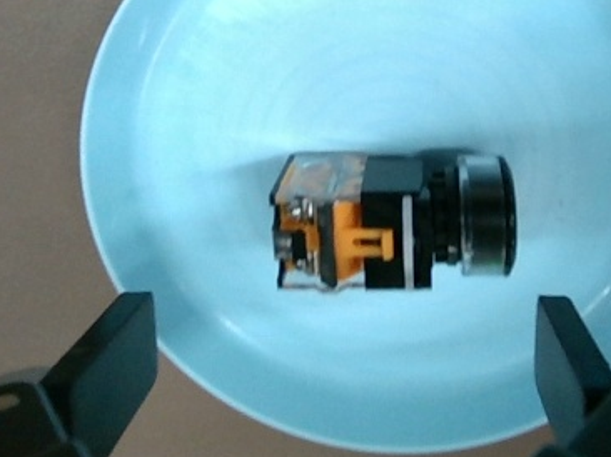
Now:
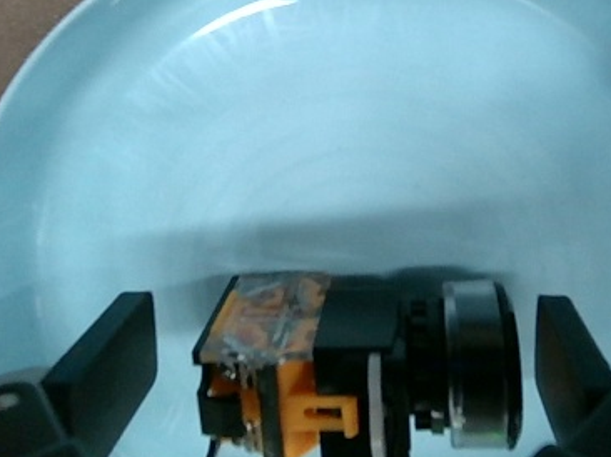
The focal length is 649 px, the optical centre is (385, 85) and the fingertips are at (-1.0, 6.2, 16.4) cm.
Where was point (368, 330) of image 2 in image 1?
[402, 179]
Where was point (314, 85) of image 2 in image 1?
[357, 2]
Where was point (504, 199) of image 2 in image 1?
[506, 95]
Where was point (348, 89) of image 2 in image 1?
[384, 4]
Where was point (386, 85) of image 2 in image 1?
[415, 2]
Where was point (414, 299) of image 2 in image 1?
[435, 168]
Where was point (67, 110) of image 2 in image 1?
[162, 23]
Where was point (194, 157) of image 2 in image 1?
[261, 59]
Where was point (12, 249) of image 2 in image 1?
[117, 134]
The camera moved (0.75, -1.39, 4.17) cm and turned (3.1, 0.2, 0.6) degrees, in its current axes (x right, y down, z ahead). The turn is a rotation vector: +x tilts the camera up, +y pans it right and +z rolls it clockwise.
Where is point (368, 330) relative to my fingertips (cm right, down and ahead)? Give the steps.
In image 1: (402, 179)
Lens distortion: small
With the camera's turn undone = (402, 179) rotated by (-3.1, -0.2, -0.6) degrees = (401, 215)
Parallax in y = 215 − 330 = -115 px
Pixels from centre = 215 − 85 = 130 px
Depth = (focal length × move down − pixels from centre × move ahead) ÷ parallax = (649 × (-1.39) − 130 × 4.17) ÷ (-115) = (-902.11 − 542.1) ÷ (-115) = -1444.21 ÷ (-115) = 12.6 cm
Right of the camera = (x − centre x) × depth ÷ focal length = (368 − 385) × 12.6 ÷ 649 = -0.3 cm
Down from the camera = (y − centre y) × depth ÷ focal length = (330 − 85) × 12.6 ÷ 649 = 4.8 cm
From the fingertips = (right, down, depth) − fingertips = (-0.3, 4.8, 12.6) − (-1.0, 6.2, 16.4) = (0.7, -1.4, -3.8) cm
Between the fingers? maybe
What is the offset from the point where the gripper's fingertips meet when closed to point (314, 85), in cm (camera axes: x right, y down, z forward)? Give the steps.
In image 1: (357, 2)
Lens distortion: small
With the camera's turn undone = (357, 2) rotated by (-3.1, -0.2, -0.6) degrees = (354, 38)
Parallax in y = 38 − 85 = -47 px
Pixels from centre = 38 − 85 = -47 px
Depth = (focal length × move down − pixels from centre × move ahead) ÷ parallax = (649 × (-1.39) − (-47) × 4.17) ÷ (-47) = (-902.11 − (-195.99)) ÷ (-47) = -706.12 ÷ (-47) = 15.0 cm
Right of the camera = (x − centre x) × depth ÷ focal length = (314 − 385) × 15.0 ÷ 649 = -1.6 cm
Down from the camera = (y − centre y) × depth ÷ focal length = (85 − 85) × 15.0 ÷ 649 = 0.0 cm
From the fingertips = (right, down, depth) − fingertips = (-1.6, 0.0, 15.0) − (-1.0, 6.2, 16.4) = (-0.6, -6.2, -1.4) cm
Between the fingers? no
